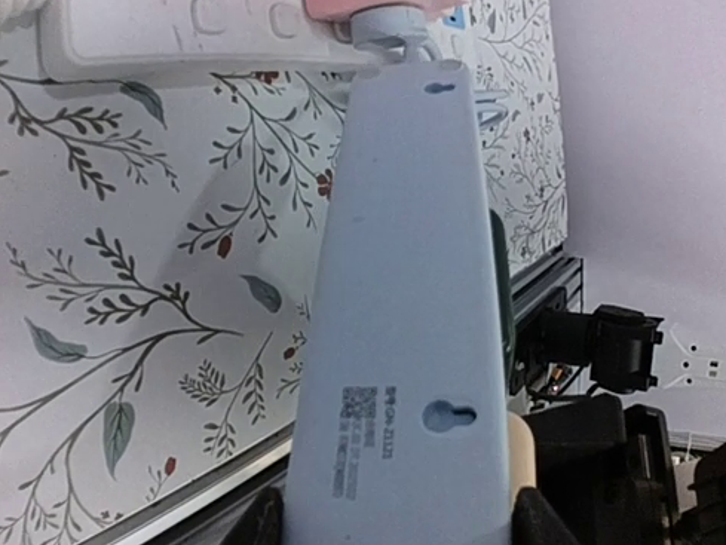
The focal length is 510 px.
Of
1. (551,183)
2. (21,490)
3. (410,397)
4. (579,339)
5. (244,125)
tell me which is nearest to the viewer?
(410,397)

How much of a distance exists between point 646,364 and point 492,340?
0.447 metres

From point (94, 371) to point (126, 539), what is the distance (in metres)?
0.080

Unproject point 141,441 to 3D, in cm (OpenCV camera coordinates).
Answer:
(-9.5, 7.3, 19.6)

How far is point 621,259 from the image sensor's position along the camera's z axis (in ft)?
2.245

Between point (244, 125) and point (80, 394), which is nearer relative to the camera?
point (80, 394)

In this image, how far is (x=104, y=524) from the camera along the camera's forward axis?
0.588ft

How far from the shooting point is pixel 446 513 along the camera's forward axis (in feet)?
0.265

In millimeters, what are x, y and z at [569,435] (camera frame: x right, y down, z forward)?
(67, 54, 151)

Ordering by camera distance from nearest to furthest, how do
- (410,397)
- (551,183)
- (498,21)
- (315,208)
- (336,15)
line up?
(410,397) < (336,15) < (315,208) < (498,21) < (551,183)

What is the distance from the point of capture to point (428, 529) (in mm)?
79

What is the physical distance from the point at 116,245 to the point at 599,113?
0.674 meters

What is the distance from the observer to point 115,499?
0.185 meters

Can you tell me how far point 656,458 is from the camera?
0.503 feet

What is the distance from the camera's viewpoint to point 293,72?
9.99 inches

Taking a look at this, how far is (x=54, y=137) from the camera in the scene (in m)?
0.160

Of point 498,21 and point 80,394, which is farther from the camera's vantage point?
point 498,21

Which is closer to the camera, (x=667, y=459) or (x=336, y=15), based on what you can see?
(x=667, y=459)

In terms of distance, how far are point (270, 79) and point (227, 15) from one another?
60 mm

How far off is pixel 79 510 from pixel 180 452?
2.16 inches

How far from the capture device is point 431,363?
100 millimetres

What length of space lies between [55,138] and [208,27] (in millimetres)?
72

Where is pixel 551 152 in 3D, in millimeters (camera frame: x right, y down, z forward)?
(237, -151, 595)
